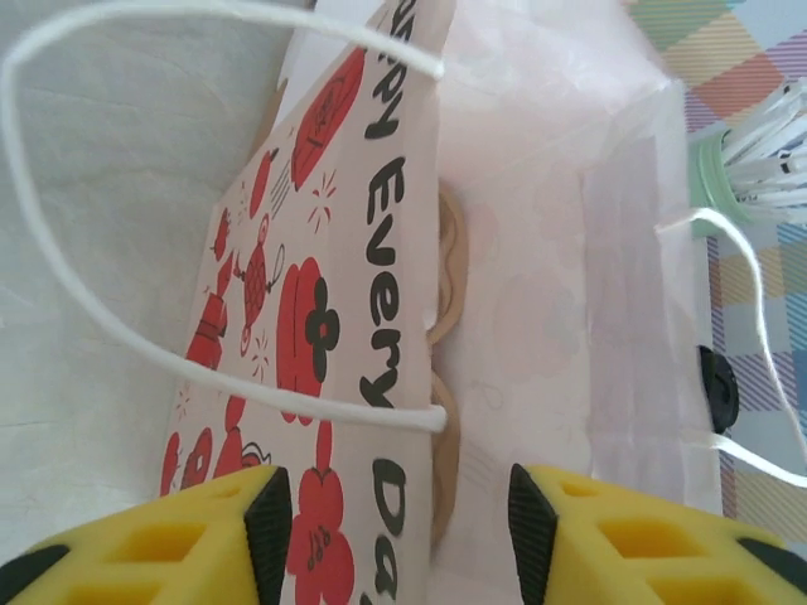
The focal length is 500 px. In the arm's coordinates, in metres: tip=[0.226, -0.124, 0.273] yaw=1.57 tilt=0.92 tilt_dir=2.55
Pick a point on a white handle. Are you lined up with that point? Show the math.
White handle: at (38, 38)
Where the gripper would land if lowered straight down: (142, 458)
Error right in the picture ≈ -0.089 m
Error up in the picture ≈ 0.249 m
Picture right, in the arm's axes = (cos(yaw), sin(yaw)) = (cos(1.57), sin(1.57)) = (0.001, 1.000)
Picture up, in the arm's axes = (-sin(yaw), cos(yaw)) = (-1.000, 0.001)
Move = error right * picture right + error up * picture up = -0.089 * (0.001, 1.000) + 0.249 * (-1.000, 0.001) = (-0.249, -0.089) m
New position = tip + move = (0.226, -0.124) + (-0.249, -0.089) = (-0.023, -0.213) m
Distance to move = sqrt((-0.249)^2 + (-0.089)^2) = 0.264 m
Lined up (within 0.02 m)? 0.264 >= 0.02, so no
